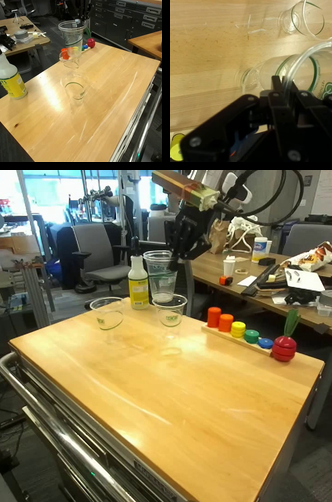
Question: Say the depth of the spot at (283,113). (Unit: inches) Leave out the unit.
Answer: 3.8

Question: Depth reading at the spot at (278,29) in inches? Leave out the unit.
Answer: 14.4

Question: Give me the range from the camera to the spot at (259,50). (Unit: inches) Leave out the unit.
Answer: 14.1

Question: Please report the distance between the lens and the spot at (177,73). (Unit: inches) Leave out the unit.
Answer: 12.5

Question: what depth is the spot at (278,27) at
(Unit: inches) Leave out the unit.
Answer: 14.4

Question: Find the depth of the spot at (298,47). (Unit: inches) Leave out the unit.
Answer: 15.1

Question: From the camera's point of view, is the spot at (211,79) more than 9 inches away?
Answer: Yes

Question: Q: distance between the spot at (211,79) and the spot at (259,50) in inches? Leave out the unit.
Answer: 4.7

